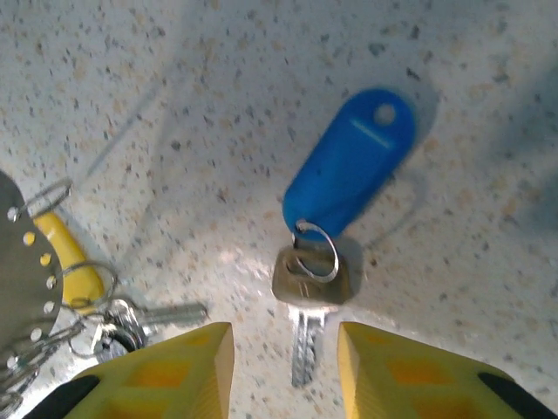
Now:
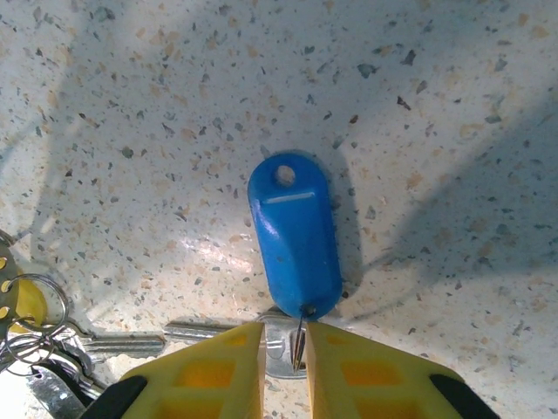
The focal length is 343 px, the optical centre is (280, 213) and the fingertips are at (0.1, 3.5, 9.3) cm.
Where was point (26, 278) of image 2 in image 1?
[90, 266]
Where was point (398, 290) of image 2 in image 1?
[424, 255]
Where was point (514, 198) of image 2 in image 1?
[532, 151]
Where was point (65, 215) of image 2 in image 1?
[125, 205]
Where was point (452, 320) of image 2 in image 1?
[484, 284]
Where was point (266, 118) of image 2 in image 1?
[291, 101]
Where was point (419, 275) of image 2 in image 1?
[445, 238]
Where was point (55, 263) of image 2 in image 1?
[116, 250]
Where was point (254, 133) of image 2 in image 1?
[281, 116]
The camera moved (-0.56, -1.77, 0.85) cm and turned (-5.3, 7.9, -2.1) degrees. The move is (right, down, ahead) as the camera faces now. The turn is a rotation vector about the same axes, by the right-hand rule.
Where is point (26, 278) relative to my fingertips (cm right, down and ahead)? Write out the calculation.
In image 1: (90, 266)
Lens distortion: small
Without the rotation = (90, 266) rotated by (5.3, -7.9, 2.1) degrees = (23, 229)
Parallax in y = 229 - 278 = -49 px
Pixels from centre = 229 - 213 = 16 px
Depth = (focal length * move down - pixels from centre * move ahead) / parallax = (343 * (-1.77) - 16 * 0.85) / (-49) = (-607.11 - 13.6) / (-49) = -620.71 / (-49) = 12.7 cm
Right of the camera = (x - centre x) * depth / focal length = (26 - 280) * 12.7 / 343 = -9.4 cm
Down from the camera = (y - centre y) * depth / focal length = (278 - 213) * 12.7 / 343 = 2.4 cm
Offset = (right, down, depth) - fingertips = (-9.4, 2.4, 12.7) - (0.1, 3.5, 9.3) = (-9.5, -1.1, 3.4) cm
Between the fingers? no
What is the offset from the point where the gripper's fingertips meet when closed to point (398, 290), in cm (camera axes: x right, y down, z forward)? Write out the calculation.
In image 1: (424, 255)
Lens distortion: small
Without the rotation = (424, 255) rotated by (5.3, -7.9, 2.1) degrees = (369, 226)
Parallax in y = 226 - 290 = -64 px
Pixels from centre = 226 - 213 = 13 px
Depth = (focal length * move down - pixels from centre * move ahead) / parallax = (343 * (-1.77) - 13 * 0.85) / (-64) = (-607.11 - 11.05) / (-64) = -618.16 / (-64) = 9.7 cm
Right of the camera = (x - centre x) * depth / focal length = (398 - 280) * 9.7 / 343 = 3.3 cm
Down from the camera = (y - centre y) * depth / focal length = (290 - 213) * 9.7 / 343 = 2.2 cm
Offset = (right, down, depth) - fingertips = (3.3, 2.2, 9.7) - (0.1, 3.5, 9.3) = (3.2, -1.3, 0.4) cm
Between the fingers? maybe
